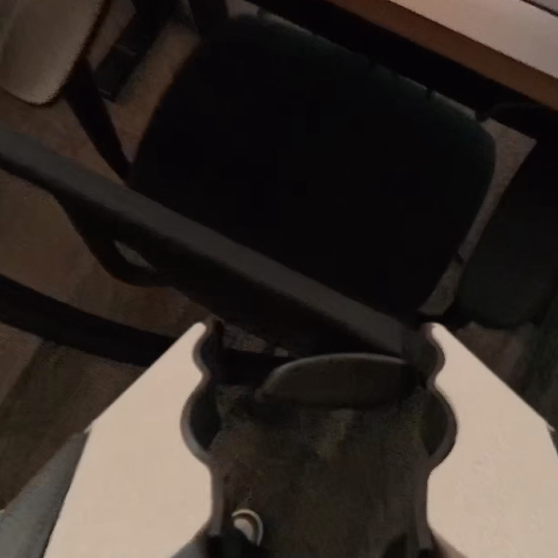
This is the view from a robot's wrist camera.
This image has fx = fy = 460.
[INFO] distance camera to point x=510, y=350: 106.6 cm
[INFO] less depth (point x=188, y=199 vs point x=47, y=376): Point x=188, y=199
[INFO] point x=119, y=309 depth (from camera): 119.3 cm
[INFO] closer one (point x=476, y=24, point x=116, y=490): Point x=116, y=490
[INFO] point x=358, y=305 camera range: 14.1 cm
